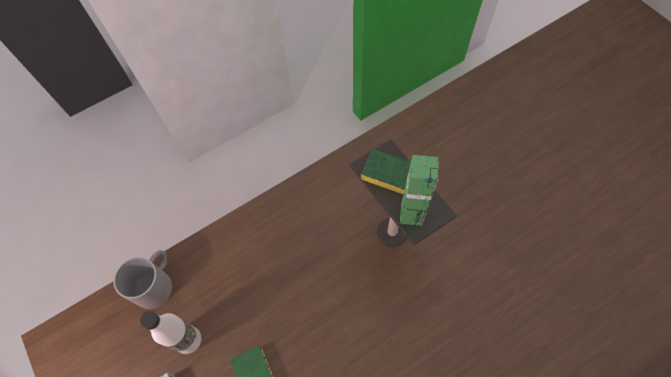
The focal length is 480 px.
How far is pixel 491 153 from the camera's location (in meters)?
1.244

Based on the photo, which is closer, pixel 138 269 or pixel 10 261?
pixel 138 269

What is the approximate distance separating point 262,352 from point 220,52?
101.6cm

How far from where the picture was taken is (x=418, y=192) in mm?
787

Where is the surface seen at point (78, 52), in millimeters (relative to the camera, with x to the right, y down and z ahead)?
(-1004, -531, 1868)

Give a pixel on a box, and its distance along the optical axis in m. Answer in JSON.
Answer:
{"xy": [419, 189], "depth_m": 0.775}

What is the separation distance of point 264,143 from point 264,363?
1.140m

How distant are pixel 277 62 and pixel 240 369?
1.167 metres

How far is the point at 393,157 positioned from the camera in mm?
944

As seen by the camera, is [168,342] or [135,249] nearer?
[168,342]

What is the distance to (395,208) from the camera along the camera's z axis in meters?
0.925

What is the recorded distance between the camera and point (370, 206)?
118.8 cm

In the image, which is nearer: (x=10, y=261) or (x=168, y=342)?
(x=168, y=342)

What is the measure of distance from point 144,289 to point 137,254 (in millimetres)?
746

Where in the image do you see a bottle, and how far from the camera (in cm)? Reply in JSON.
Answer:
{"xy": [172, 331], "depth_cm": 91.0}

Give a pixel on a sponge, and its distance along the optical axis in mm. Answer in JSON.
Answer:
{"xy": [254, 376], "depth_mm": 996}

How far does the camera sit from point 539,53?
1.381m

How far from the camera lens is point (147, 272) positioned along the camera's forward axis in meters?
1.123

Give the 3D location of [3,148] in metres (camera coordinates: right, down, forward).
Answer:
(-1.411, -0.172, 2.019)

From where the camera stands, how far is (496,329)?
1.050m

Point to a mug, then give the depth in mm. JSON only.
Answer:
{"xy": [141, 279], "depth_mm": 1118}
